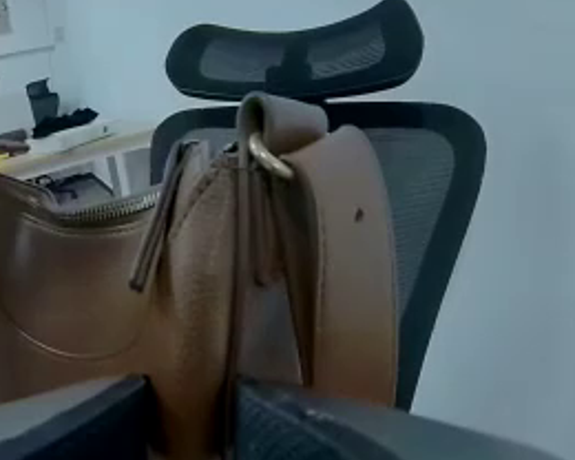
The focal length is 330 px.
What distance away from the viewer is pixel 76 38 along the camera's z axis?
1.909m

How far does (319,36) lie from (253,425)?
1.665 ft

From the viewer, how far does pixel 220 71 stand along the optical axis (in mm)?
459

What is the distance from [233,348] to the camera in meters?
0.095

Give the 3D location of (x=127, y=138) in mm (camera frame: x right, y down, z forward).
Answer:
(-617, -367, 1170)

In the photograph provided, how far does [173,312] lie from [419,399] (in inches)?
37.55

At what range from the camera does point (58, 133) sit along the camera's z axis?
0.983 m

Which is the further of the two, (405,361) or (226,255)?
(405,361)

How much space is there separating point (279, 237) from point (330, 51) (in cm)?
41.8

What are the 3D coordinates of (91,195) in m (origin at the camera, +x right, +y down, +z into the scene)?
(-1.662, -0.294, 2.507)

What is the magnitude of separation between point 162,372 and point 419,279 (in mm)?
401

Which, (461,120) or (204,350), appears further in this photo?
(461,120)

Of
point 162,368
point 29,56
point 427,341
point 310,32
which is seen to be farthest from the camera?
point 29,56

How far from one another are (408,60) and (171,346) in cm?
39.3

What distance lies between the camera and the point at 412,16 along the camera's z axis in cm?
35.1

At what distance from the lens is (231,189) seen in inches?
3.67

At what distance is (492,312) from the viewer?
0.653 m

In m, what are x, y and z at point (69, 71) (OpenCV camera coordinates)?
(-1.795, -1.383, 2.251)

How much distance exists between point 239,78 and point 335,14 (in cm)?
37.9

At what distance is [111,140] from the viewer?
3.694ft

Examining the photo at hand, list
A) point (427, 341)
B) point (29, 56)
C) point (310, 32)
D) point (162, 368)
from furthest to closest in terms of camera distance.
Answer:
point (29, 56)
point (310, 32)
point (427, 341)
point (162, 368)

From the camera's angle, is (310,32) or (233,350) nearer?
(233,350)

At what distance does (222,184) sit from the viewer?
9.3 centimetres
